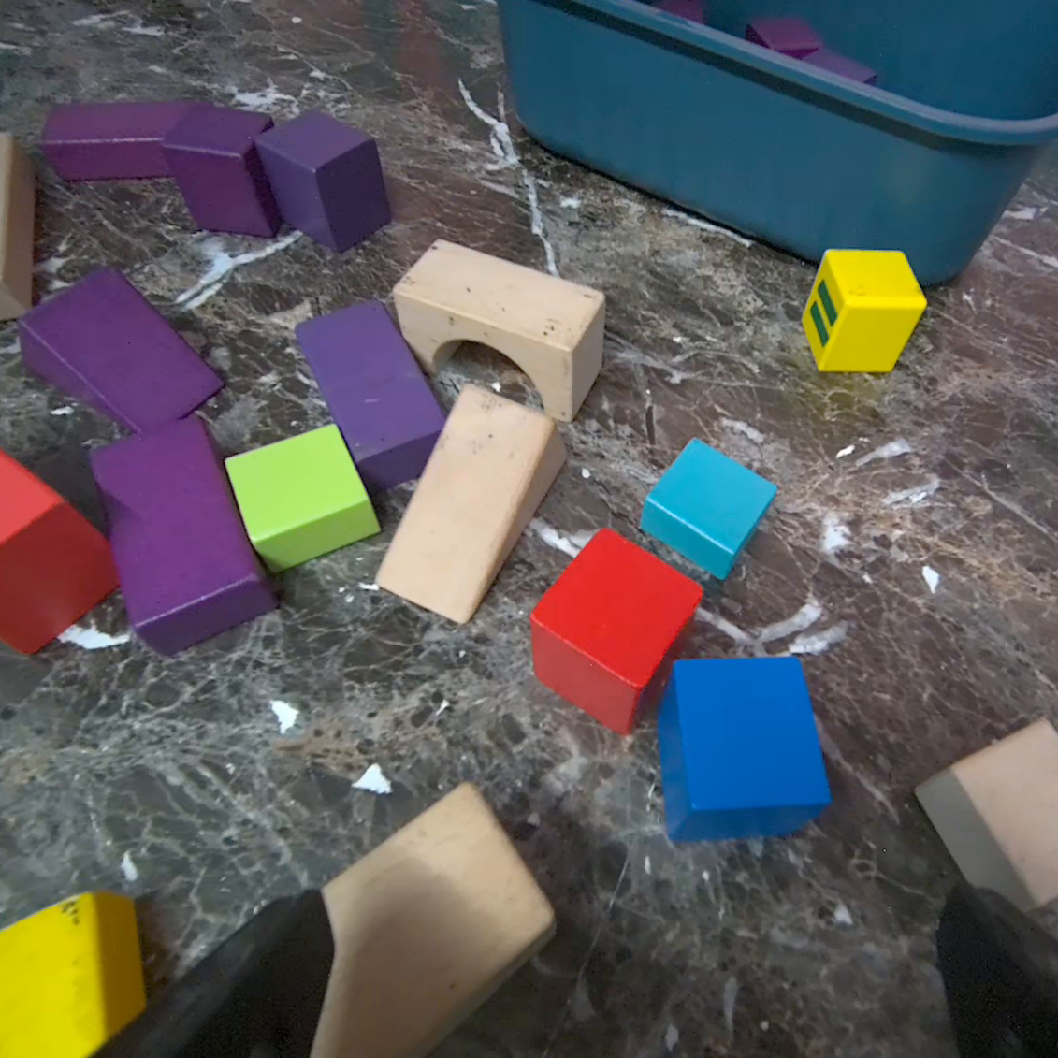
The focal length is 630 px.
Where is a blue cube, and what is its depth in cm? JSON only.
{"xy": [710, 499], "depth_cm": 18.1}
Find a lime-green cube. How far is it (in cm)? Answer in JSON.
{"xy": [298, 487], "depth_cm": 17.0}
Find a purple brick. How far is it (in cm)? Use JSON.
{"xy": [99, 342], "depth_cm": 18.5}
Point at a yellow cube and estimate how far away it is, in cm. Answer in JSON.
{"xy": [11, 1009], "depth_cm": 10.9}
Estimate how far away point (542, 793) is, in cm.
15.0
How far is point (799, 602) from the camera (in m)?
0.183
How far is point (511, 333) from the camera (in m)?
0.189
